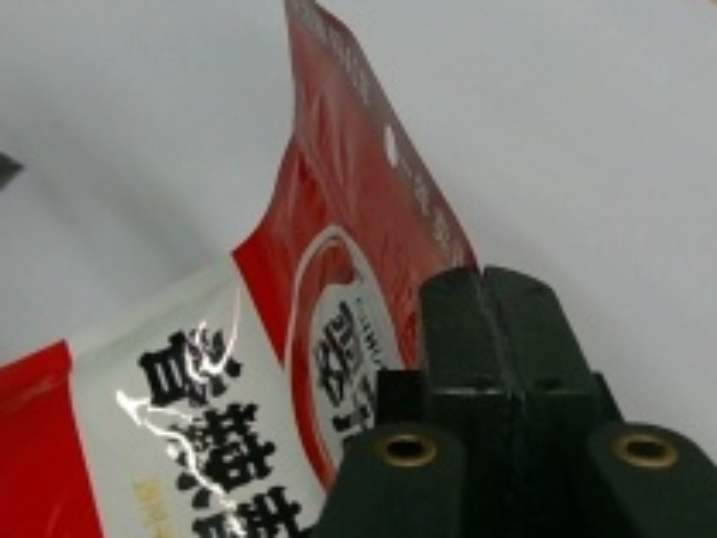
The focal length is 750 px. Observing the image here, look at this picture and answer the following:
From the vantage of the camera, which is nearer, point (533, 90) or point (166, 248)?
point (166, 248)

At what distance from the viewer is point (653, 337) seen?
268mm

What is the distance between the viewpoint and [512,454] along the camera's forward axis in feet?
0.250

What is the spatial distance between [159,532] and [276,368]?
61 millimetres

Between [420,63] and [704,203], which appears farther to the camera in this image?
[420,63]

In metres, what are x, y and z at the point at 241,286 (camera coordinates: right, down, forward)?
(-0.040, 0.006, 0.265)

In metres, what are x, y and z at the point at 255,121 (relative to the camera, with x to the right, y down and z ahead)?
(-0.044, -0.064, 0.331)

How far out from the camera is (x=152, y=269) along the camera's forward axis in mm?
277

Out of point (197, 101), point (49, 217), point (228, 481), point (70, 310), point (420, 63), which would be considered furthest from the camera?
point (420, 63)

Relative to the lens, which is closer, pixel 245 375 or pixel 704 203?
pixel 245 375

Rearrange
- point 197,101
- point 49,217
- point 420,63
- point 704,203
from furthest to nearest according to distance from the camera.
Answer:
1. point 420,63
2. point 197,101
3. point 704,203
4. point 49,217

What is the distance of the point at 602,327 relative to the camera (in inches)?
10.64

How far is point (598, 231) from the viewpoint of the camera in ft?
0.985

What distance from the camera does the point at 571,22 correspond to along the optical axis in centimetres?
39.4

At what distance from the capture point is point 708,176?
12.75 inches

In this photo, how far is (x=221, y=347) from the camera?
24.9cm

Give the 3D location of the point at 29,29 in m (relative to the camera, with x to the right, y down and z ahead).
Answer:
(-0.154, -0.113, 0.362)

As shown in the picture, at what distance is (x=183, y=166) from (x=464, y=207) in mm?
116

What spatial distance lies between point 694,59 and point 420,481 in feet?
1.242

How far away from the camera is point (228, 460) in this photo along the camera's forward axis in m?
0.223

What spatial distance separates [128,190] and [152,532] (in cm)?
14.5

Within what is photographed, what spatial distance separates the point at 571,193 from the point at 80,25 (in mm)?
245

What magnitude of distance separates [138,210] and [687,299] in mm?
215
